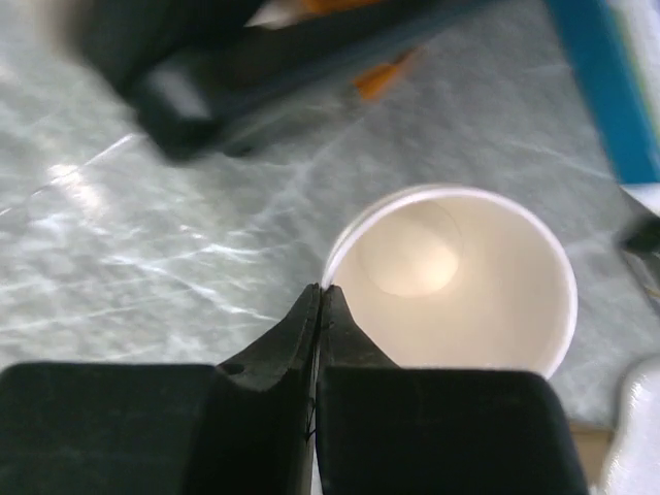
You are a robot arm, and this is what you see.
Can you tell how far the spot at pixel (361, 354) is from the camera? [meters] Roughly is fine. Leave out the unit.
0.08
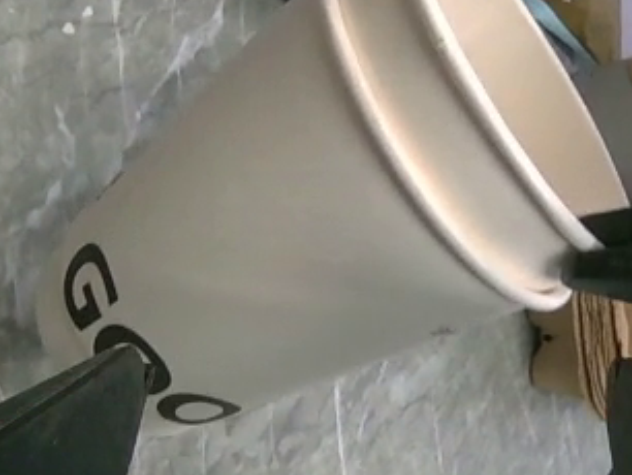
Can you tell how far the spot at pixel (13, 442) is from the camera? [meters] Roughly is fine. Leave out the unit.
0.10
